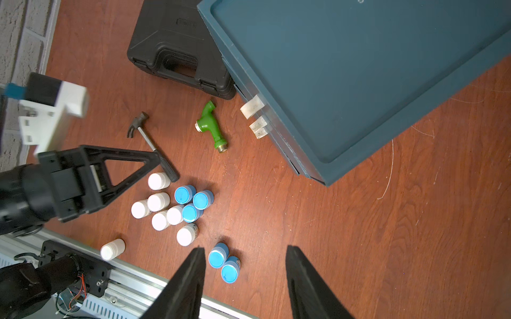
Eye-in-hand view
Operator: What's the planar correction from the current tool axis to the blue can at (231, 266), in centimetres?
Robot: 3.4 centimetres to the left, then 23.9 centimetres down
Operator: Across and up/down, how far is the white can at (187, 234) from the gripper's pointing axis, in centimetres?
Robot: 12.4 centimetres to the left, then 19.9 centimetres down
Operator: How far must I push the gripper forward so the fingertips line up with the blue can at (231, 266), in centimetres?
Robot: 15.6 centimetres
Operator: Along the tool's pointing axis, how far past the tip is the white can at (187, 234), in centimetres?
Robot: 19.2 centimetres
